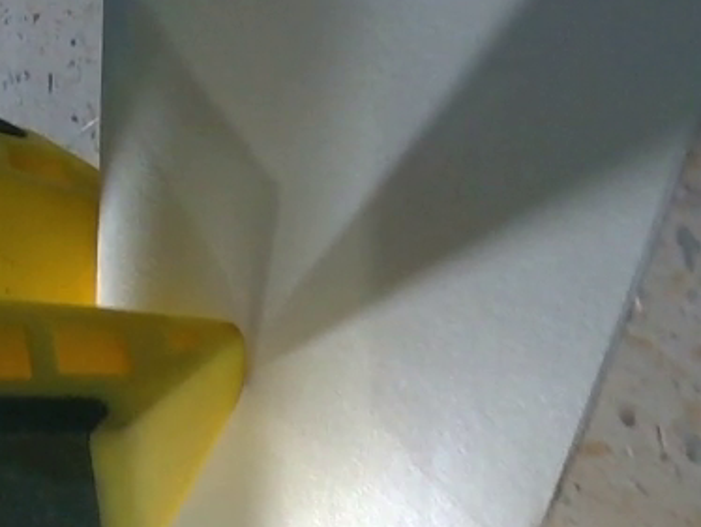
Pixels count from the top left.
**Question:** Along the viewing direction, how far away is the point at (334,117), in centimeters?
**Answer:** 10.9 centimeters

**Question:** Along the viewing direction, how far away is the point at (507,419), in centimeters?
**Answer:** 9.6 centimeters

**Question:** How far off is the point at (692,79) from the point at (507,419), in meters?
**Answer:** 0.046 meters

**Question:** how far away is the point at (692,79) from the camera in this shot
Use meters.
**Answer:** 0.074 meters

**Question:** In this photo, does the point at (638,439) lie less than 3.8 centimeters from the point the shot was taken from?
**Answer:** no

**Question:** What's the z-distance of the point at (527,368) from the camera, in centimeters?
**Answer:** 9.2 centimeters

